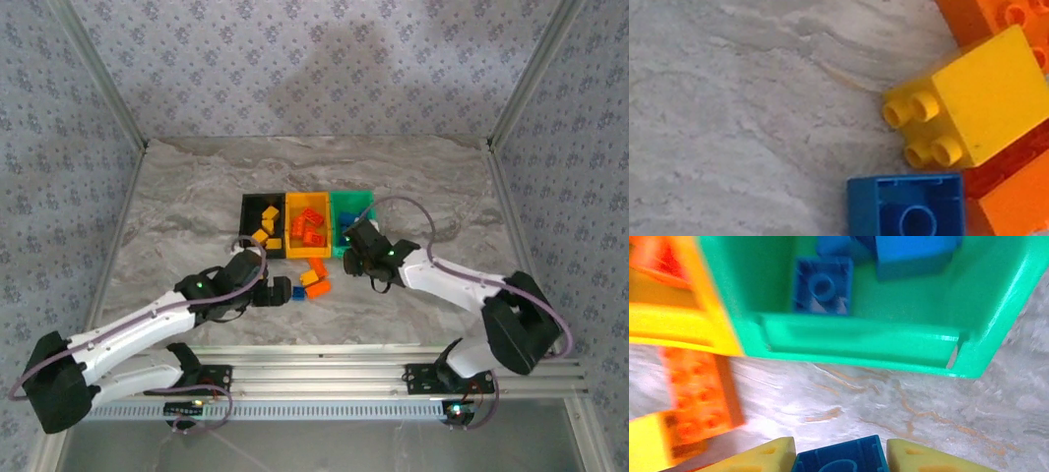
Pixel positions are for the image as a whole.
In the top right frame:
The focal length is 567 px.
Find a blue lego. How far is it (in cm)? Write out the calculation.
Position in the image: (908, 227)
Endpoints: (847, 230), (964, 222)
Span in pixels = sqrt((964 - 847)^2 + (230 - 222)^2) = 117 px
Actual span: about 3.7 cm
Distance = focal length * actual span / span in pixels = 567 * 3.7 / 117 = 17.9 cm
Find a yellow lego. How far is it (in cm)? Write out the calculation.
Position in the image: (979, 101)
Endpoints: (904, 143), (1040, 72)
Span in pixels = sqrt((1040 - 904)^2 + (143 - 72)^2) = 153 px
Actual span: about 4.8 cm
Distance = focal length * actual span / span in pixels = 567 * 4.8 / 153 = 17.8 cm
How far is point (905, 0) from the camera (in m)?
0.203
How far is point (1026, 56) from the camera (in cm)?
17.9
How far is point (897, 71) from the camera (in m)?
0.201
